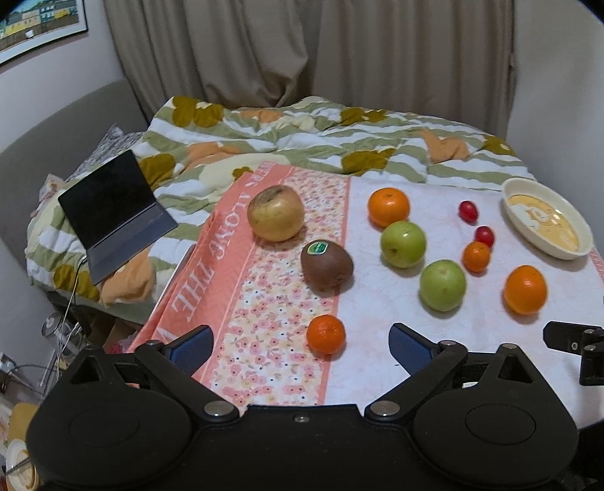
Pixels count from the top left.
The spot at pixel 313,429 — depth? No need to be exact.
Looks like 2 in.

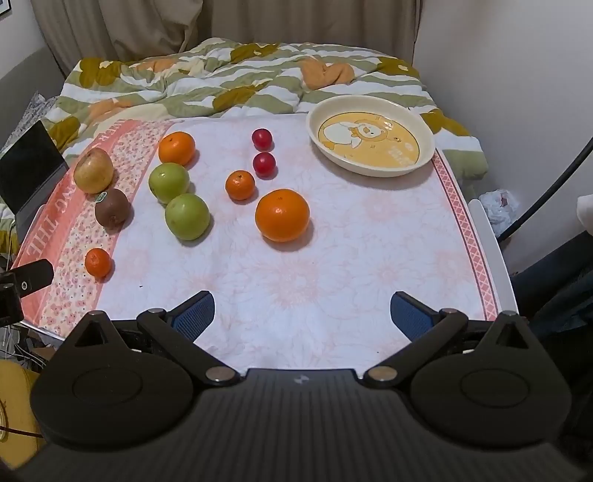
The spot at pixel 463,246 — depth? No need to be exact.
Looks like 12 in.

